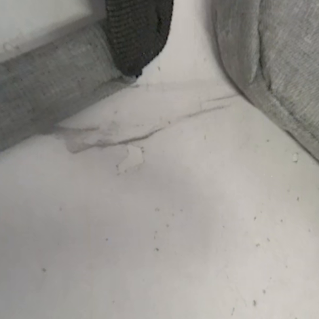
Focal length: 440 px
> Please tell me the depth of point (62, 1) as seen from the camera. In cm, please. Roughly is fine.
13 centimeters
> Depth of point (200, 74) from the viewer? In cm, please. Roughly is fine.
16 centimeters
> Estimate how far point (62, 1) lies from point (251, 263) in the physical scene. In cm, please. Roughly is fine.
10 centimeters
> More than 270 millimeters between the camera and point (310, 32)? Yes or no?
No
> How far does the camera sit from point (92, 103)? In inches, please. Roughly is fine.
5 inches
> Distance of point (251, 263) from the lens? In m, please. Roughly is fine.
0.16 meters
